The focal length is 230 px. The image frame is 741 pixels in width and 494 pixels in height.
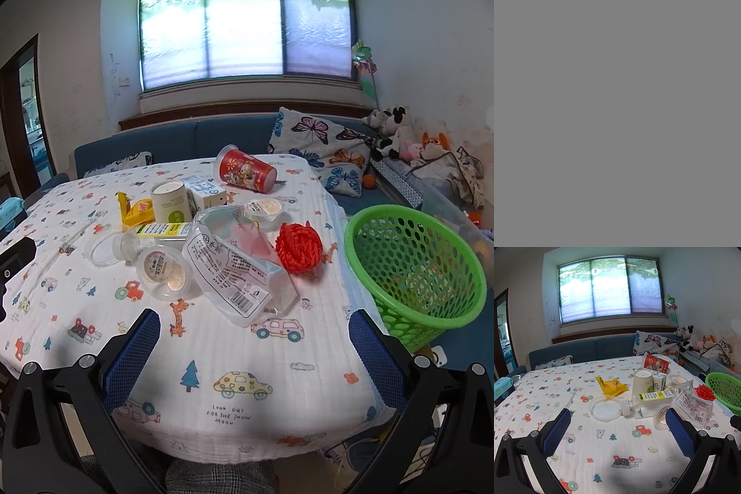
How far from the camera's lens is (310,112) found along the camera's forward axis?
1440mm

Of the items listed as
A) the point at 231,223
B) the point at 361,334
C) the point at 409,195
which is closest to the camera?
the point at 361,334

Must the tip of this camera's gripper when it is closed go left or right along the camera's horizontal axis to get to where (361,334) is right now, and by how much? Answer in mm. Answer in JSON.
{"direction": "right", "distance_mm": 47}

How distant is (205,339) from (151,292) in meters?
0.100

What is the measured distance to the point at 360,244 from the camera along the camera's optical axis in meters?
0.400

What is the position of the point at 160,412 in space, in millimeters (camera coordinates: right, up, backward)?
(-78, -147, -160)

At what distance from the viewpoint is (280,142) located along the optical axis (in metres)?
1.213

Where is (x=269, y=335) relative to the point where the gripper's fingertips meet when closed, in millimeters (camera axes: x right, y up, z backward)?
(17, -54, -95)

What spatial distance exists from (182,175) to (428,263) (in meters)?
0.634

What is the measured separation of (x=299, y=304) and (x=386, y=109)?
163.8 cm

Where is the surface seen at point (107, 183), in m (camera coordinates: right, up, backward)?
(-0.446, 0.201, -0.632)

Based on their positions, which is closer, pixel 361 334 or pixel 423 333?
pixel 361 334

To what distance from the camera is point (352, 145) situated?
1151mm

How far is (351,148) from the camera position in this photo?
1.157m

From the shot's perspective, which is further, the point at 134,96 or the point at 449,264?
the point at 134,96

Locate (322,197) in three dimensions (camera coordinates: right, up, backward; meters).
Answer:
(0.152, 0.099, -0.447)

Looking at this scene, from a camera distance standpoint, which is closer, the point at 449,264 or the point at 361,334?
the point at 361,334

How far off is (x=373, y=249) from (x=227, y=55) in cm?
212.5

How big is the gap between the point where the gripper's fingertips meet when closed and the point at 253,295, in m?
0.115

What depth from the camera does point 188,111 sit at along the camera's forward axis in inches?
59.17

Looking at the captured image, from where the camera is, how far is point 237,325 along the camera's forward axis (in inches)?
9.24

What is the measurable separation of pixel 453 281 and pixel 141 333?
1.610 feet

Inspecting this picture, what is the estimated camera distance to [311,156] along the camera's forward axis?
118.0 centimetres

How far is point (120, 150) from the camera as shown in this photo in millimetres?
1376

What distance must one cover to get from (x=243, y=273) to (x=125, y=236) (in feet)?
0.593

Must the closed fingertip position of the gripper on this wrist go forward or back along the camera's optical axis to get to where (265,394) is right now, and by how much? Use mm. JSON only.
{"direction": "forward", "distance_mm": 44}

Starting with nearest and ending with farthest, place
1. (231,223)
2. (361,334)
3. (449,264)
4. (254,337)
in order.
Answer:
(361,334), (254,337), (231,223), (449,264)
